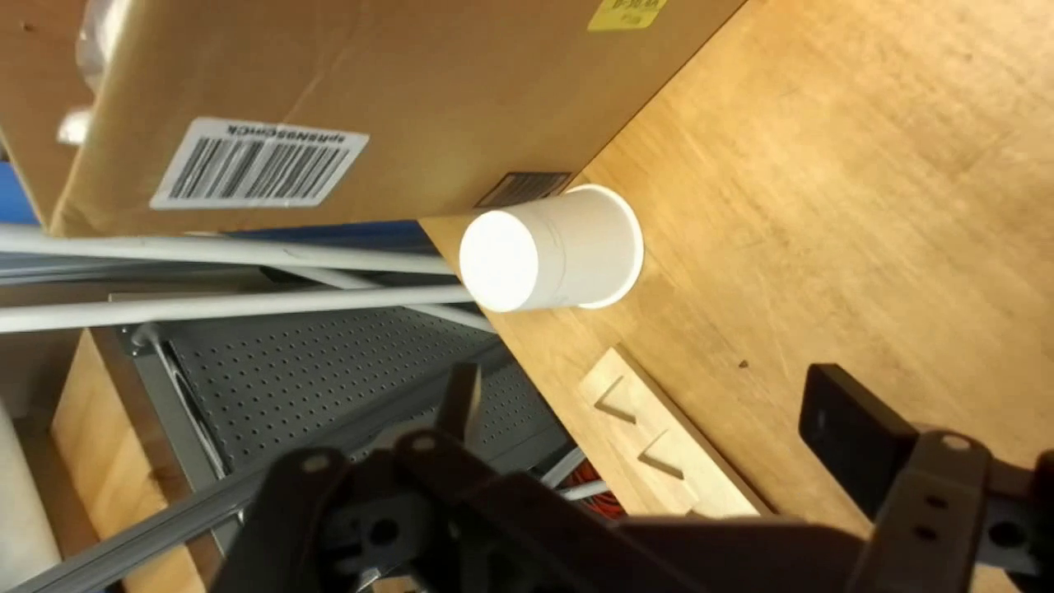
**Hey, which is nearer the camera, the notched wooden strip at column 671, row 441 or the upturned white cup at column 560, row 248? Tell me briefly.**
The upturned white cup, it seems.

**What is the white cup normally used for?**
Holding drinks

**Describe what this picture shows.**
A white cup sits upside down on a wooden surface beside a cardboard box with a barcode label and a slotted piece of wood, with dark gripper fingers in the foreground and metal and wooden items below the table's edge.

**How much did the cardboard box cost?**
The photo doesn't show what the box cost, so I can't tell.

